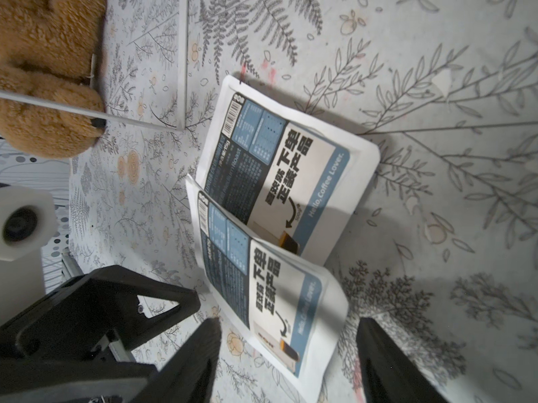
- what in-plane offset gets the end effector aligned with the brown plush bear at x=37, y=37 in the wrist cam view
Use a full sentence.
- To aim the arm at the brown plush bear at x=37, y=37, jog it 314 millimeters to the left and 134 millimeters up.
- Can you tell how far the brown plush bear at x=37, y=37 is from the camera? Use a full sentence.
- The camera's distance to the brown plush bear at x=37, y=37 comes out to 279 millimeters.
